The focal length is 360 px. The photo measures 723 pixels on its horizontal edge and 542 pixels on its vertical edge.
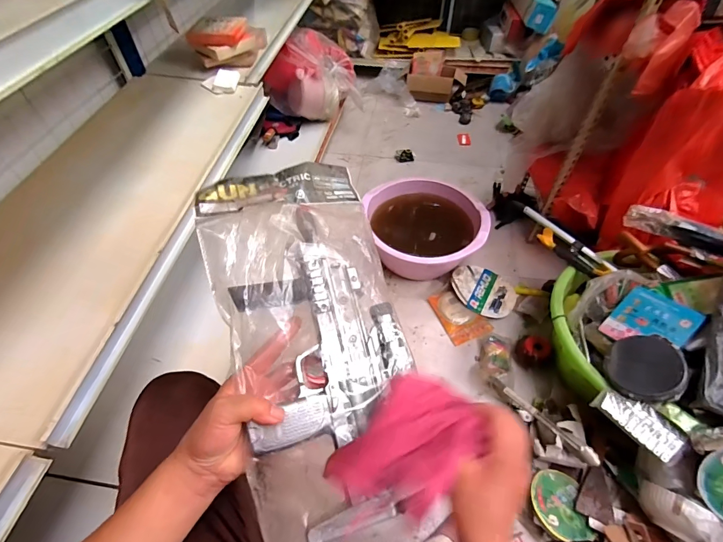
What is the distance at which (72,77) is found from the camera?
0.848 meters

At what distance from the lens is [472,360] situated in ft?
3.419

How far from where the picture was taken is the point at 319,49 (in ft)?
5.088

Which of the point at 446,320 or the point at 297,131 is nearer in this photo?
the point at 446,320

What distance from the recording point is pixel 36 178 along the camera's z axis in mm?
757

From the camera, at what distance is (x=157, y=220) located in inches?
28.53

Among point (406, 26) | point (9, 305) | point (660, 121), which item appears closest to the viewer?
point (9, 305)

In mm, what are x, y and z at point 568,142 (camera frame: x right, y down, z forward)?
(591, -367, 1041)

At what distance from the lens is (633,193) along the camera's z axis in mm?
897

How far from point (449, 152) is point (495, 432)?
1.479 m

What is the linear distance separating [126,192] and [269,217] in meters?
0.512

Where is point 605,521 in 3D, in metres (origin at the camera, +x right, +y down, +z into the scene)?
(0.488, 0.503, 0.730)

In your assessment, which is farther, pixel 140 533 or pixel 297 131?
pixel 297 131

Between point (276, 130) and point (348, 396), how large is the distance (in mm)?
1393

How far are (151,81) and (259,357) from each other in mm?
1012

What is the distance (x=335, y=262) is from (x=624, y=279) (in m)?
0.791

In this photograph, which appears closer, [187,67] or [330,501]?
[330,501]

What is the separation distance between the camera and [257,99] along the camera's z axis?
956 millimetres

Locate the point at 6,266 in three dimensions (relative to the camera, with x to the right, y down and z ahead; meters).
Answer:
(-0.602, -0.007, 0.618)

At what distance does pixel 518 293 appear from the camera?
113.5cm

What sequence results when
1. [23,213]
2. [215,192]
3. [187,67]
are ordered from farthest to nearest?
[187,67], [23,213], [215,192]

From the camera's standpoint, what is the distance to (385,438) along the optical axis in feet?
1.028

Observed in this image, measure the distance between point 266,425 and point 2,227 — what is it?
70.2 cm
